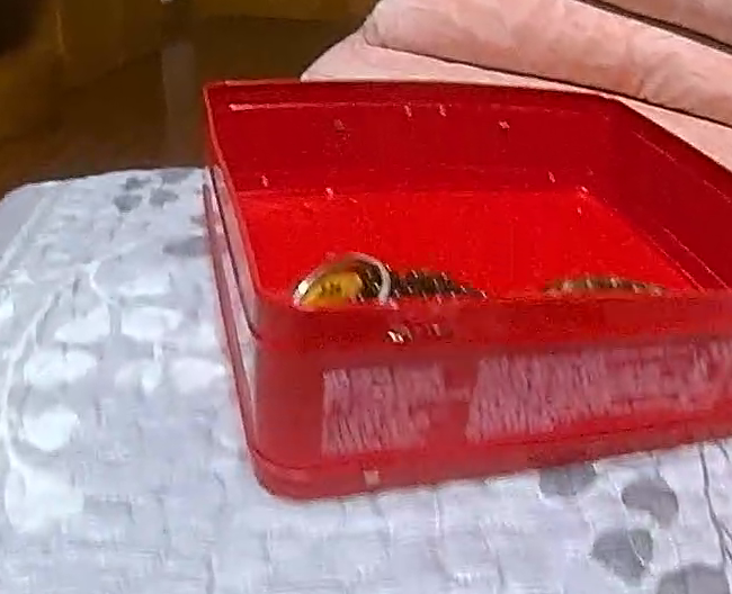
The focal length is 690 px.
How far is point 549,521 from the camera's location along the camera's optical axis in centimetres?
20.2

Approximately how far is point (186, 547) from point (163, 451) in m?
0.040

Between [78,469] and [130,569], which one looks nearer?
[130,569]

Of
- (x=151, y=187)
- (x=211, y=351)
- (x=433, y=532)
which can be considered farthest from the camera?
(x=151, y=187)

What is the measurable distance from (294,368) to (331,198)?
227 mm

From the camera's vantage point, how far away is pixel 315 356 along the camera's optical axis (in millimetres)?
172

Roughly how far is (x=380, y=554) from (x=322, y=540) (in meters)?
0.017

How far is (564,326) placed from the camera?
18.7 centimetres

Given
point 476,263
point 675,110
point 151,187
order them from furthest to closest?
point 675,110, point 151,187, point 476,263

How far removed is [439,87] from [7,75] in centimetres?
175.9

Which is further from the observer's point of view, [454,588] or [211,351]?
[211,351]

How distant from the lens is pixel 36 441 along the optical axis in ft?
0.680

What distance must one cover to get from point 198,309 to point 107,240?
0.083 metres

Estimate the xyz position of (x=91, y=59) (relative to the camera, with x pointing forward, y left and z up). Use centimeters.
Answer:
(218.8, 92.2, 86.5)

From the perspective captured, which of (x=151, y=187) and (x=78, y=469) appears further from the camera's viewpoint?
(x=151, y=187)

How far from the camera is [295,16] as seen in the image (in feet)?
12.043

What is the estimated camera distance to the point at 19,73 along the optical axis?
175.1cm

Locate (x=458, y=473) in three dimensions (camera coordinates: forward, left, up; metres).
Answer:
(0.208, -0.029, -0.054)

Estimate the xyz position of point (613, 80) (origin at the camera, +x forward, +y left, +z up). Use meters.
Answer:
(0.897, -0.344, 0.313)

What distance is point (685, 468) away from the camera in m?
0.228

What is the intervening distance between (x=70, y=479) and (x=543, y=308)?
0.490 feet

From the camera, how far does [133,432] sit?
0.712ft

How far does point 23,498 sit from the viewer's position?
0.187m
